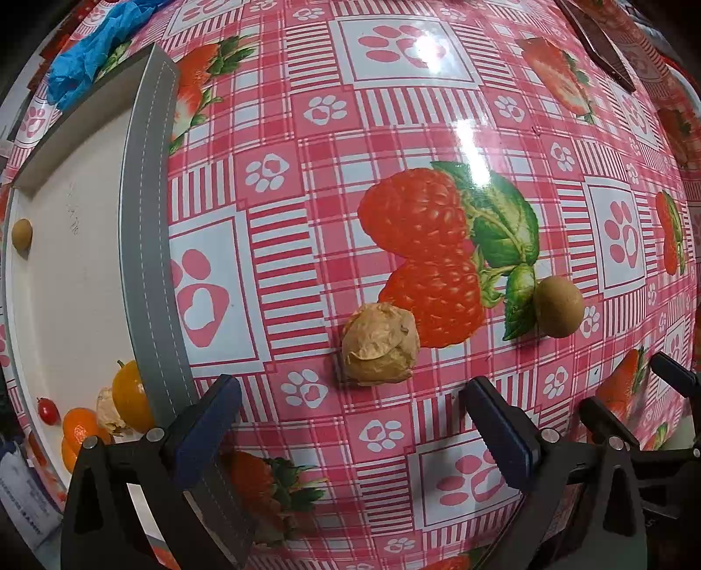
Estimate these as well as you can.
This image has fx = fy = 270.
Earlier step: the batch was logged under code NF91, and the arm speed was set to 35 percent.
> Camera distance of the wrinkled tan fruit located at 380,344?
Around 0.091 m.
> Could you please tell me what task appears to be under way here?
Sorting or moving small round items
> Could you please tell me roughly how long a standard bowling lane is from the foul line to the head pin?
It is about 18.3 metres, or 60 feet, long.
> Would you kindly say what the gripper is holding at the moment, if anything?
Nothing, its jaws are open
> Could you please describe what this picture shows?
An open black gripper is above a red and white patterned tablecloth with a wrinkled tan item and a smooth brown round one on it, beside a grey-rimmed tray holding several small, colourful round items.
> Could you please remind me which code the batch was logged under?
NF91
